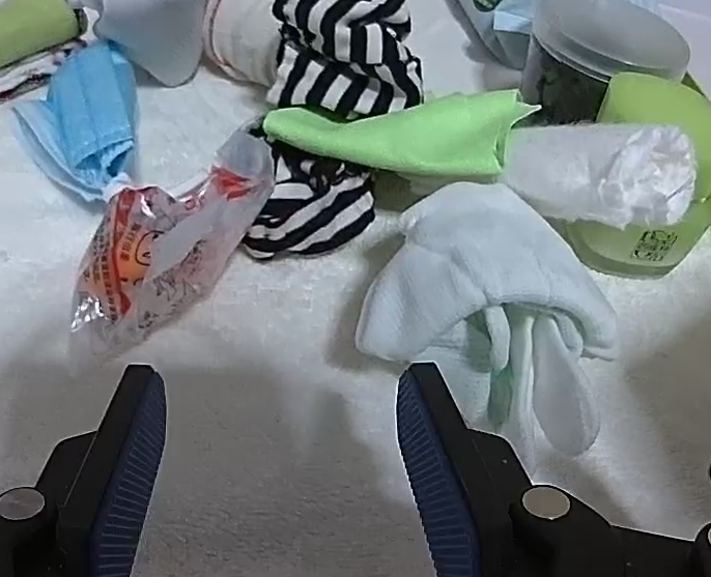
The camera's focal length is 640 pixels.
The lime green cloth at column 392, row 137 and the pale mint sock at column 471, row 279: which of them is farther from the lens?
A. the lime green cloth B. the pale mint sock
A.
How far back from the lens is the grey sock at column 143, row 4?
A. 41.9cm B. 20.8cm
B.
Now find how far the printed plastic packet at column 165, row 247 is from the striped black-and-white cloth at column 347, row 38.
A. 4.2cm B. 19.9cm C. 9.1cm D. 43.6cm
C.
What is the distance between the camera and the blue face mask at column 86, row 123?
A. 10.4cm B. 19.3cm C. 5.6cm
B.
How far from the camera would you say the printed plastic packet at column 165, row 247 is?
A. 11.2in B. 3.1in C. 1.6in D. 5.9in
D.
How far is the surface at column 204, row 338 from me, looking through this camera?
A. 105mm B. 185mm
B.
